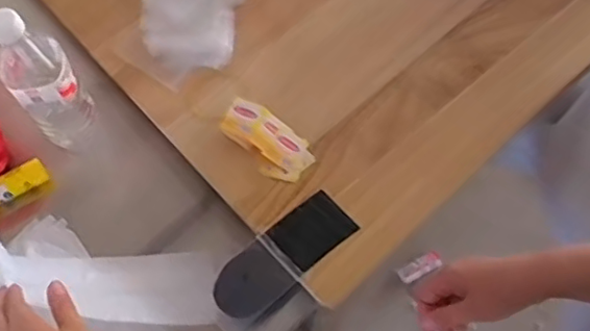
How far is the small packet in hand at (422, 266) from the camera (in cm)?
113.0
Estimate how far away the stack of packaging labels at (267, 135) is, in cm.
69.4
